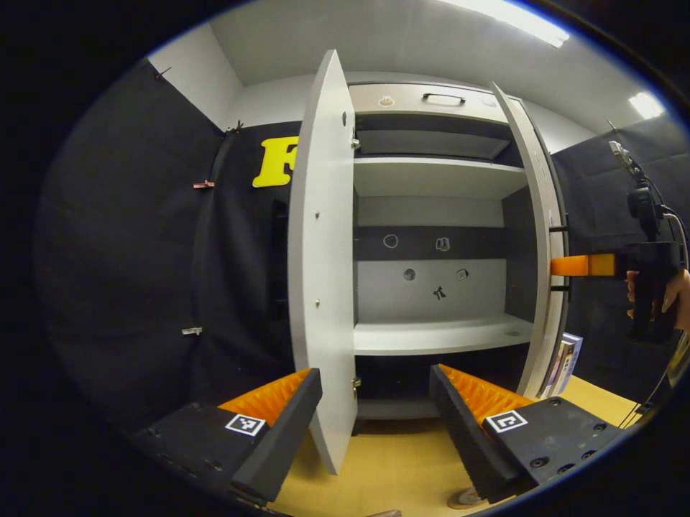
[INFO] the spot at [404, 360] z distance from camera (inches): 27
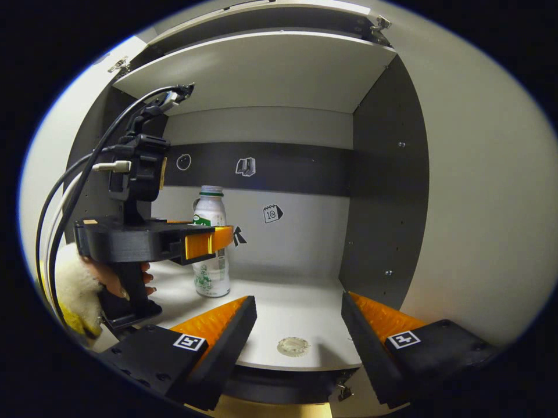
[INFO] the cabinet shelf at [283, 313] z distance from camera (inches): 10
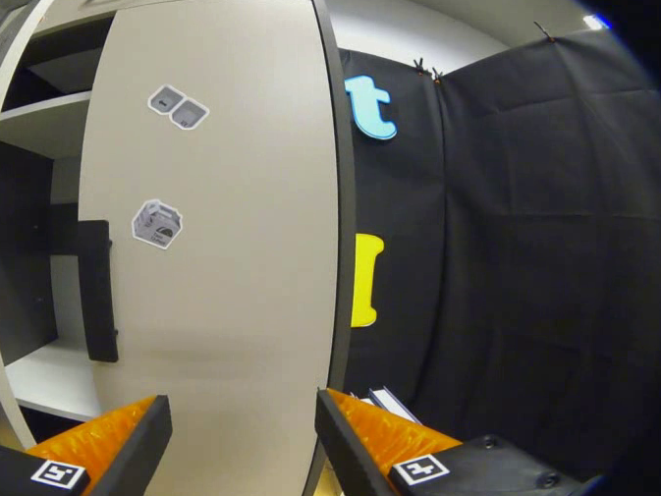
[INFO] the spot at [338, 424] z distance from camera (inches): 4
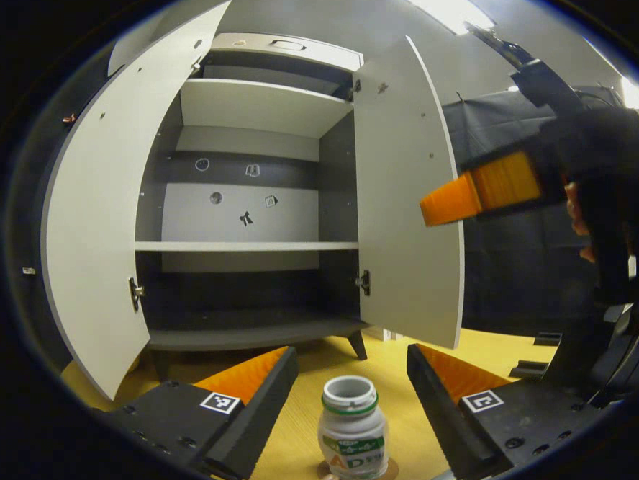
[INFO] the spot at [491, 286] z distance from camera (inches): 36
